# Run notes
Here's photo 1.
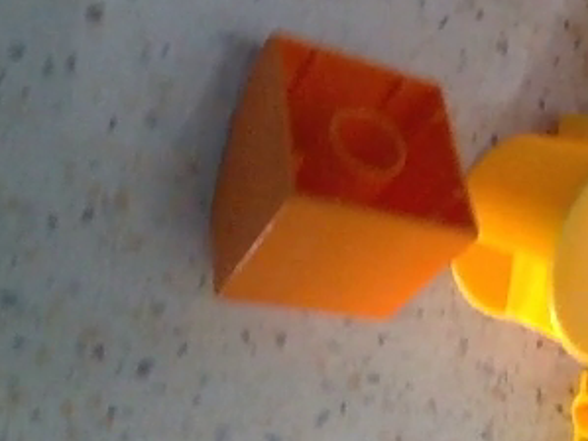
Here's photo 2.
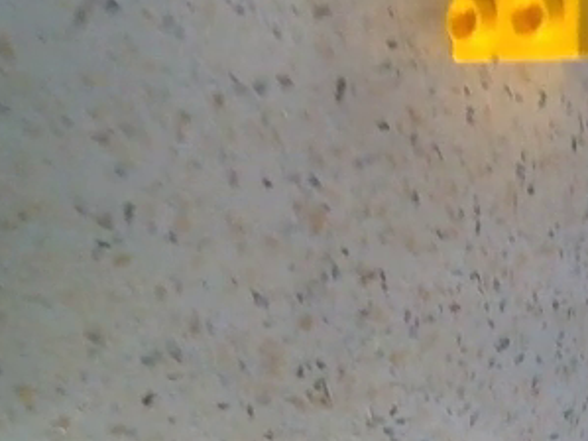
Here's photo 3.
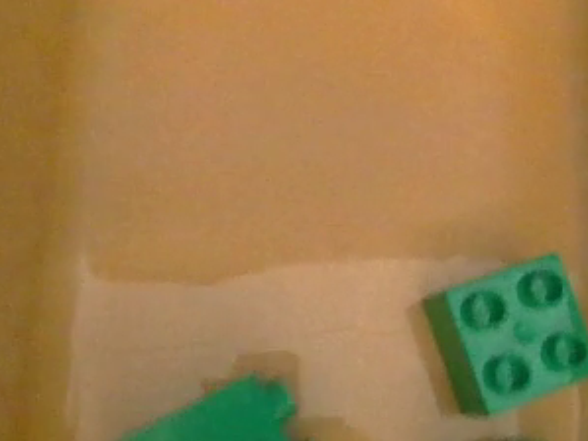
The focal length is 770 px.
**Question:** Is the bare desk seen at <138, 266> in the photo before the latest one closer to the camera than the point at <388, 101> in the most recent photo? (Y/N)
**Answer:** Y

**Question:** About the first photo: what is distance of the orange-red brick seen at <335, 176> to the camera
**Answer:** approx. 11 centimetres

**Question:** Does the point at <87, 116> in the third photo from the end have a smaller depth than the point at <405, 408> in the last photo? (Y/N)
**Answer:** Y

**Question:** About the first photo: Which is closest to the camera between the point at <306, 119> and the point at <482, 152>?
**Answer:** the point at <306, 119>

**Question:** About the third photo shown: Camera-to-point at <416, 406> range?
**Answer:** approx. 19 centimetres

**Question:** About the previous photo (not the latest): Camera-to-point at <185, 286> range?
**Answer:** approx. 13 centimetres

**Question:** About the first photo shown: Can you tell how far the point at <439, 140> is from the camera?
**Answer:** approx. 12 centimetres

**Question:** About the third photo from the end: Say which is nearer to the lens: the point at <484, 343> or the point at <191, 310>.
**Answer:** the point at <191, 310>

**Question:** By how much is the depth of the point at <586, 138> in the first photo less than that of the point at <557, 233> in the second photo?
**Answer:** 5 centimetres

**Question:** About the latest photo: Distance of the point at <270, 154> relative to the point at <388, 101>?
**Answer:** approx. 4 centimetres

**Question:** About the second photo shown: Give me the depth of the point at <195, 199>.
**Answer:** approx. 13 centimetres

